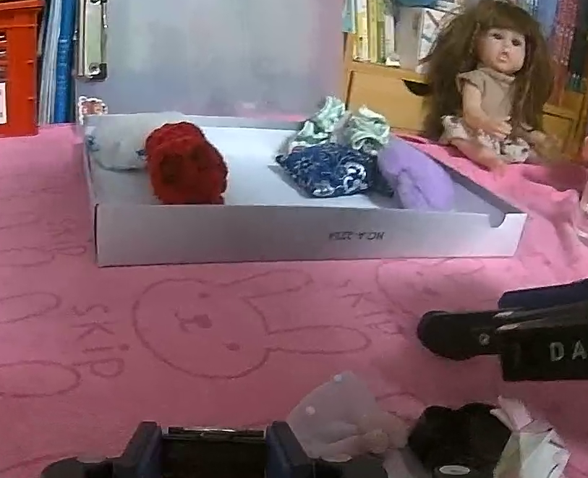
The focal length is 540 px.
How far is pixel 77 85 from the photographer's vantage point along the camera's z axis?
49.9 centimetres

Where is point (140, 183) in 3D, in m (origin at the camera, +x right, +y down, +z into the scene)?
(-0.114, -0.043, 0.393)

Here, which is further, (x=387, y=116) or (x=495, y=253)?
(x=387, y=116)

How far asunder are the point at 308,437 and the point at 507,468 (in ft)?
0.237

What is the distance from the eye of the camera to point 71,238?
29.9 cm

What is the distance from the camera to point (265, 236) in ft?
1.001

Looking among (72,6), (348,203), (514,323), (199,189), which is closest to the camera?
(514,323)

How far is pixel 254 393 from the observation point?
0.679ft

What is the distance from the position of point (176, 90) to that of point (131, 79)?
2.16 inches

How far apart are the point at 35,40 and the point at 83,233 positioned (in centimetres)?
29.4

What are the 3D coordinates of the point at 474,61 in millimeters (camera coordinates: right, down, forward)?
(251, -245, 687)

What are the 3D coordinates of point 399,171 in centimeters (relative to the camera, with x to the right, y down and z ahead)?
(8.2, -5.3, 41.3)

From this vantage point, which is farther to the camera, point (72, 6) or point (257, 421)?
point (72, 6)

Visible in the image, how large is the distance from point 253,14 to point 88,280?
1.428ft

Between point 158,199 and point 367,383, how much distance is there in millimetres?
207

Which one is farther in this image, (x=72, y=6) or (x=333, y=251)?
(x=72, y=6)

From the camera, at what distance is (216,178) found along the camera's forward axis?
0.355m

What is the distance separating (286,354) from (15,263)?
15.4cm

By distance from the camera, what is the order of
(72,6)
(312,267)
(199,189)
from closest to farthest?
(312,267) < (199,189) < (72,6)

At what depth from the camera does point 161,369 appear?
210 mm

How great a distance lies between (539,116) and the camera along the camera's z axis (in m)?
0.718

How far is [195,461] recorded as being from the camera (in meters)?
0.141

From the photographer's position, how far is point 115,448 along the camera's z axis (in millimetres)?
167
